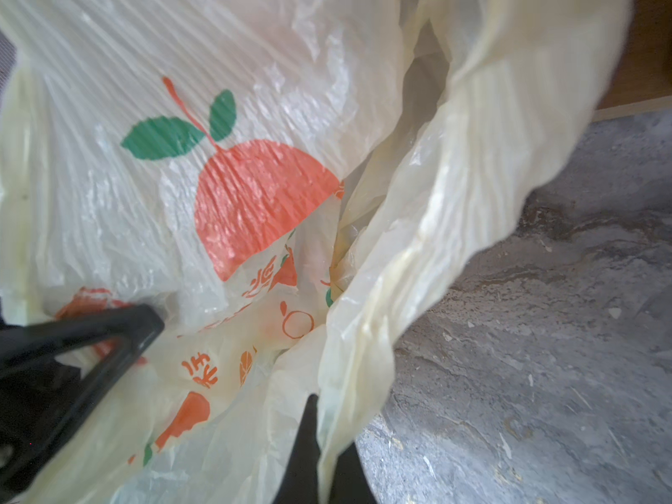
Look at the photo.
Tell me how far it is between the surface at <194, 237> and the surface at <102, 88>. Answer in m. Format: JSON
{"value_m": 0.043}
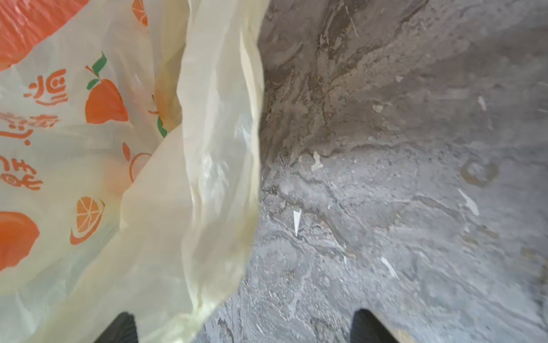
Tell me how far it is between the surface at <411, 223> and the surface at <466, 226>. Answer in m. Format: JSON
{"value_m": 0.026}
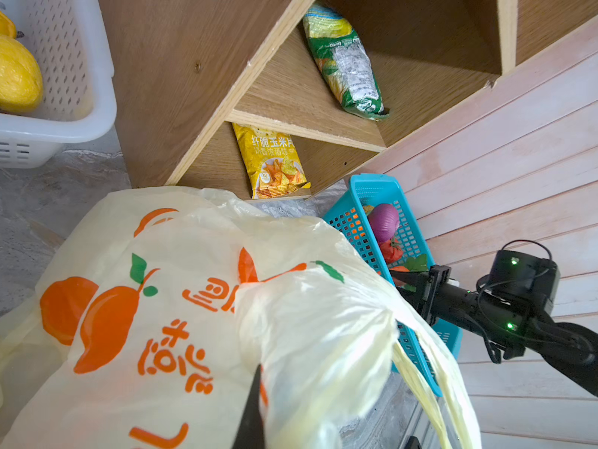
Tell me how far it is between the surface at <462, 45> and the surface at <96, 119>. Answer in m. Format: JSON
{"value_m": 0.408}
